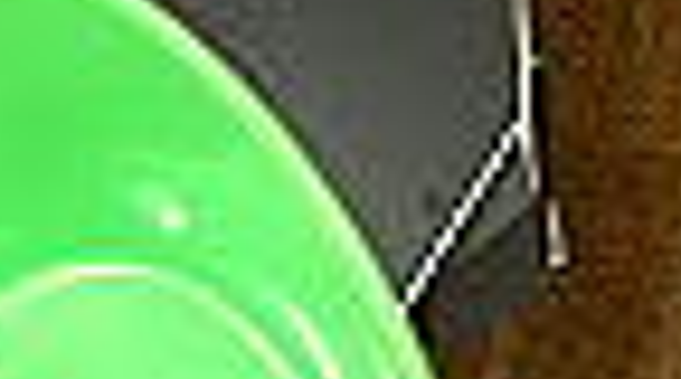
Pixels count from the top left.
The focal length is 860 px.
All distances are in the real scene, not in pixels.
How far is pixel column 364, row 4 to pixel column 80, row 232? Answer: ~283 mm.
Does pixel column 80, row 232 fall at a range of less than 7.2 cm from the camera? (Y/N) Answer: N.
